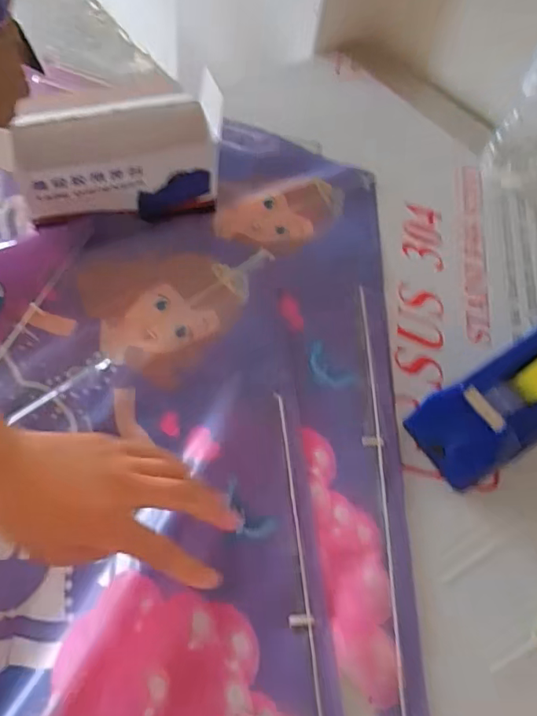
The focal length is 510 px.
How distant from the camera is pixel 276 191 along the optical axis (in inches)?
23.82

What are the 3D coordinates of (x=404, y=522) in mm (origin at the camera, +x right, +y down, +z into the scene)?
(105, 127, 452)

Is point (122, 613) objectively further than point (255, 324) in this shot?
No

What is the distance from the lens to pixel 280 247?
57.5 centimetres

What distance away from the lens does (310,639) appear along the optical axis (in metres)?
0.40

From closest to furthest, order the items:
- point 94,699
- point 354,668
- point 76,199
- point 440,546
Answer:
1. point 94,699
2. point 354,668
3. point 440,546
4. point 76,199

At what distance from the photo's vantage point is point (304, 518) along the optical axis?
44.3 centimetres

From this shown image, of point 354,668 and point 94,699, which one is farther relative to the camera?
point 354,668

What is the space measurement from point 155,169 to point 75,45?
1.28m

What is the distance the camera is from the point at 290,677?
1.272ft

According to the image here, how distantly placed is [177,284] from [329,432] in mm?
210

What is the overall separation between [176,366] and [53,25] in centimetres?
151.3

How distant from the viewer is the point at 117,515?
32.2 centimetres

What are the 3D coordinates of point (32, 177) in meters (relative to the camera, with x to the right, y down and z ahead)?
(-0.232, -0.178, 0.460)

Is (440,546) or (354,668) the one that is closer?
(354,668)

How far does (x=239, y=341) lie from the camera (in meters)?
0.50

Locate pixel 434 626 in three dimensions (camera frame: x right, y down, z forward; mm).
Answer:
(115, 188, 420)

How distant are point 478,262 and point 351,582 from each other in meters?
0.36

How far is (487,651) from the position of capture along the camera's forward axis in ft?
1.37

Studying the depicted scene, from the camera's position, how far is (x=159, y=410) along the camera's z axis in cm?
46.3

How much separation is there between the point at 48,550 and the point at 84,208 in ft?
1.15

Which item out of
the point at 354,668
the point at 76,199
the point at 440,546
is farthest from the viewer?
the point at 76,199

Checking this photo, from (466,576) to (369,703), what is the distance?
115mm
